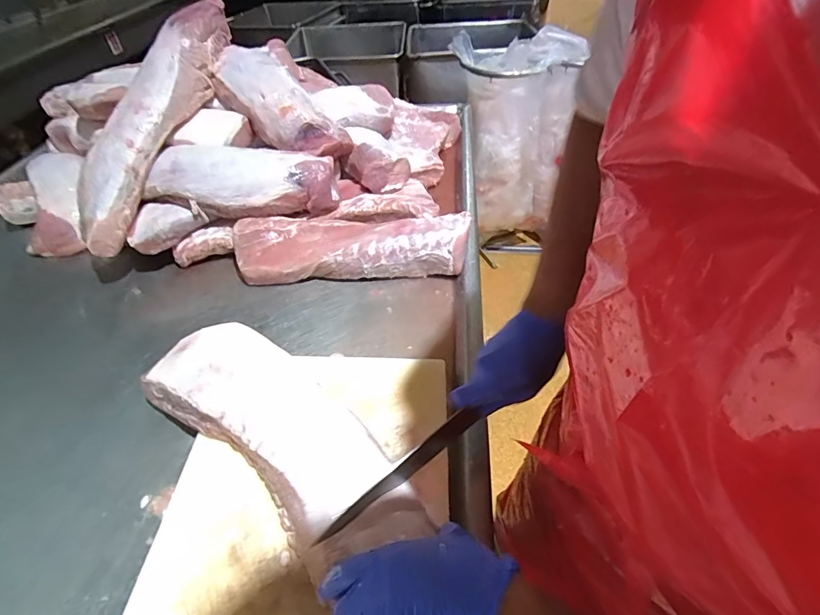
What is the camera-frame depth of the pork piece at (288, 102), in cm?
83.1
